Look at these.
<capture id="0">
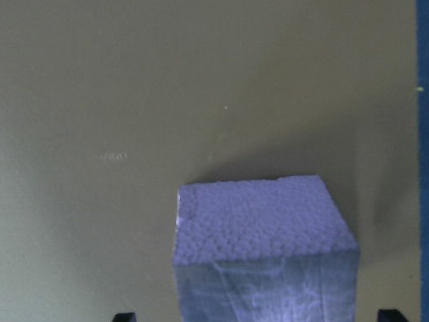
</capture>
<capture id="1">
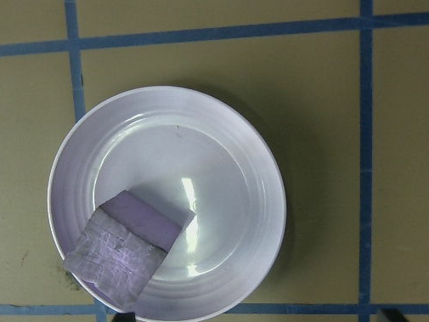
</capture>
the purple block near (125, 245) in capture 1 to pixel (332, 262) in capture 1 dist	17.6 cm
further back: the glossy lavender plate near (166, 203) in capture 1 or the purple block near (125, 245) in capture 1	The glossy lavender plate
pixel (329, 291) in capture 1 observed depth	33.9 cm
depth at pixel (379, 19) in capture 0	14.7 cm
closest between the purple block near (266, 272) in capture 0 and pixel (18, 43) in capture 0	The purple block near (266, 272) in capture 0
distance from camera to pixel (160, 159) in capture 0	16.6 cm
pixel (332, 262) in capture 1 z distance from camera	33.5 cm
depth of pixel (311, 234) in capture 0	13.4 cm
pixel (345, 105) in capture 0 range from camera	15.9 cm
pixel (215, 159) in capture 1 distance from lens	33.6 cm
